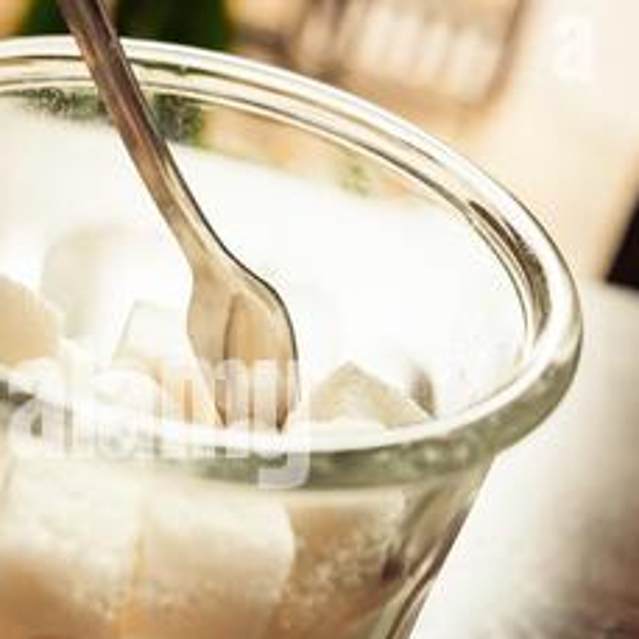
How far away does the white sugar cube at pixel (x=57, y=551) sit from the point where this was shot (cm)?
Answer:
23.6 cm
